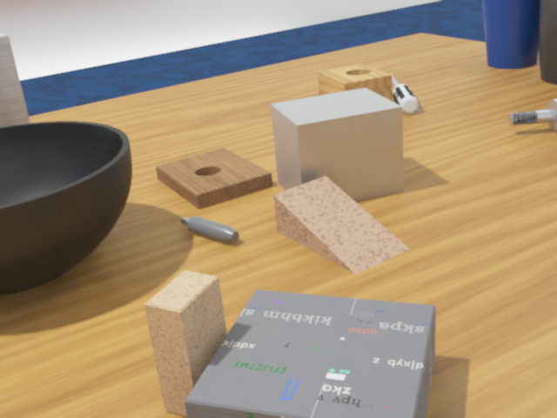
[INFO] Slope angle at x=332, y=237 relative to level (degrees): 19°
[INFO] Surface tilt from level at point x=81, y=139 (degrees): 84°
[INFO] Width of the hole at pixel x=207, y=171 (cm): 2 centimeters
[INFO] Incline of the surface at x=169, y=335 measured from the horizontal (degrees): 90°
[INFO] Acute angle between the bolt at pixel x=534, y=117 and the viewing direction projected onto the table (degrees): 89°
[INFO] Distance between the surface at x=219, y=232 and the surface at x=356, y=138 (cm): 12 centimeters
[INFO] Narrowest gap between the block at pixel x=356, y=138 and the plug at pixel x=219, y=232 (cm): 6 centimeters
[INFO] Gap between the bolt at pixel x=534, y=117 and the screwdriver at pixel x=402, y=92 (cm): 10 centimeters
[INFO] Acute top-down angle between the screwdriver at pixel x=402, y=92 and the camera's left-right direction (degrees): 90°
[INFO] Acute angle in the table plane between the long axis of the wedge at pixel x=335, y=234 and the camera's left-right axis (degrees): 55°
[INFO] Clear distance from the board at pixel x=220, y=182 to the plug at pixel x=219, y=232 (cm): 3 centimeters
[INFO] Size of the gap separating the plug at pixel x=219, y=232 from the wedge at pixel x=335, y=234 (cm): 3 centimeters
